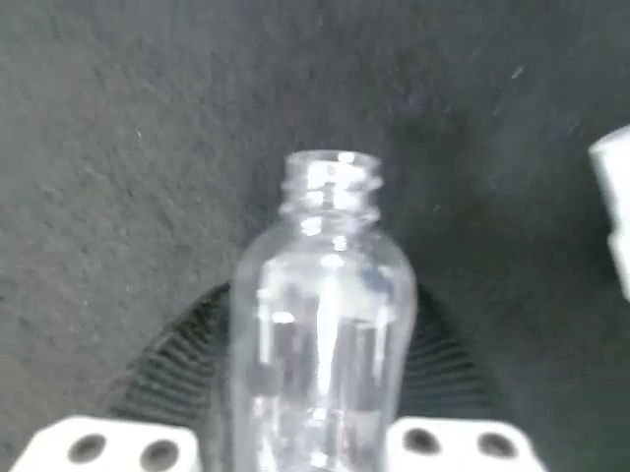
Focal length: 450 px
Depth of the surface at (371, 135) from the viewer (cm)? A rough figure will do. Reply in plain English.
The depth is 12 cm.
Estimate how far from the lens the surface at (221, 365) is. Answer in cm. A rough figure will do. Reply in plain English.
I'd estimate 10 cm.
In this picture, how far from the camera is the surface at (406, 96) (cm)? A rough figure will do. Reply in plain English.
That's 12 cm.
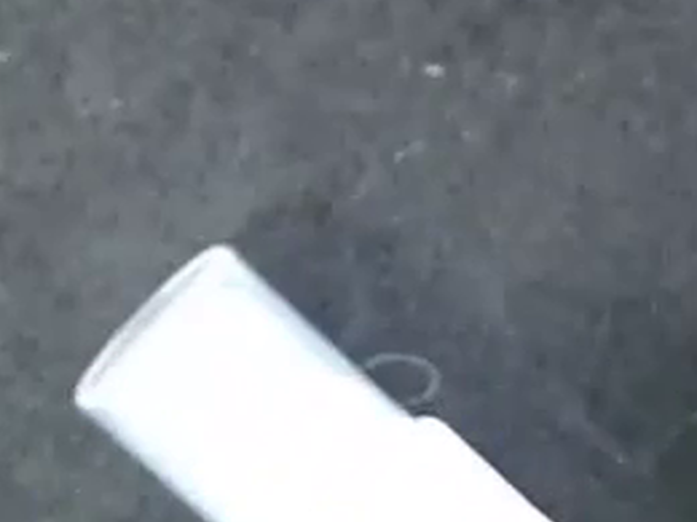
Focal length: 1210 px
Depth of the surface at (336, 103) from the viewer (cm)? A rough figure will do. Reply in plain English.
The depth is 11 cm.
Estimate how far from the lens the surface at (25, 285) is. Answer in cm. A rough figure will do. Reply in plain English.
I'd estimate 11 cm.
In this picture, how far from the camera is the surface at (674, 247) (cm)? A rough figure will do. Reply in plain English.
That's 11 cm.
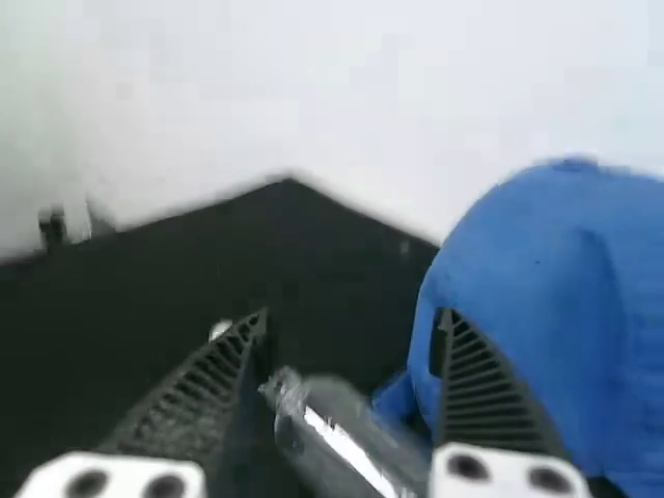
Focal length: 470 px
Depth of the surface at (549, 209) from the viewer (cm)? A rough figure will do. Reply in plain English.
The depth is 20 cm.
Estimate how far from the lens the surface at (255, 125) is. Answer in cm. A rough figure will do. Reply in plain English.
I'd estimate 55 cm.
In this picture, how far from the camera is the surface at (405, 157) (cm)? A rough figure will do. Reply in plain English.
That's 41 cm.
